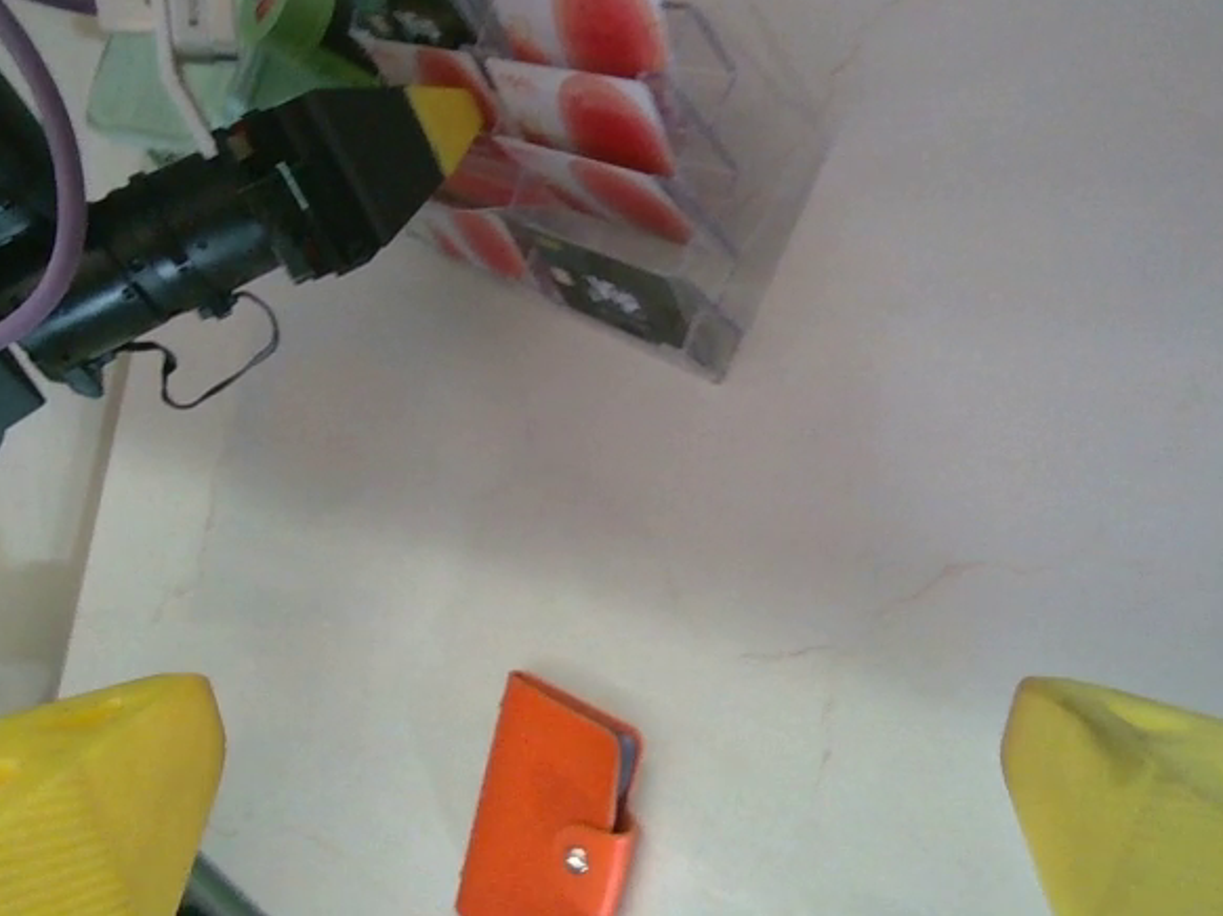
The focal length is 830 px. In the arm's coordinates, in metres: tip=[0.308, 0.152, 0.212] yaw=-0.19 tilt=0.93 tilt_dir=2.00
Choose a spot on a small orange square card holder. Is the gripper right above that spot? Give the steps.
Small orange square card holder: pixel (543, 809)
Where the gripper would land: (1014, 662)
Error right in the picture ≈ -0.177 m
Error up in the picture ≈ -0.061 m
Picture right, in the arm's axes = (cos(yaw), sin(yaw)) = (cos(-0.19), sin(-0.19)) = (0.982, -0.189)
Picture up, in the arm's axes = (-sin(yaw), cos(yaw)) = (0.189, 0.982)
Move = error right × picture right + error up × picture up = -0.177 × (0.982, -0.189) + (-0.061) × (0.189, 0.982) = (-0.185, -0.026) m
Target = tip + move = (0.308, 0.152) + (-0.185, -0.026) = (0.123, 0.126) m
Length of the move = √((-0.185)² + (-0.026)²) = 0.187 m
Lined up (within 0.02 m)? 0.187 ≥ 0.02, so no
